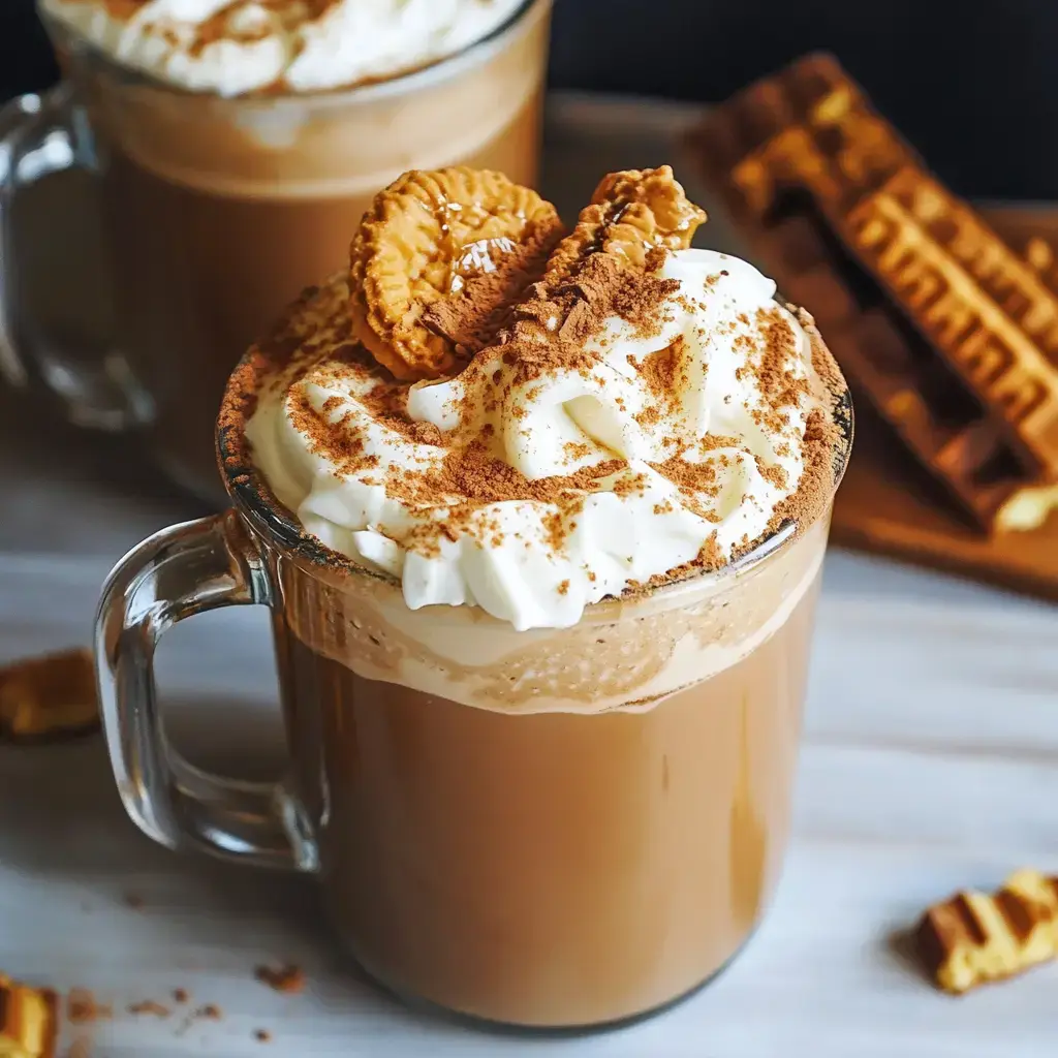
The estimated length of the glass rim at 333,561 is 8.3 centimetres.
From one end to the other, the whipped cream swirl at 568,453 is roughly 7.6 centimetres.
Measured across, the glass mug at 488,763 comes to 10.8 centimetres.
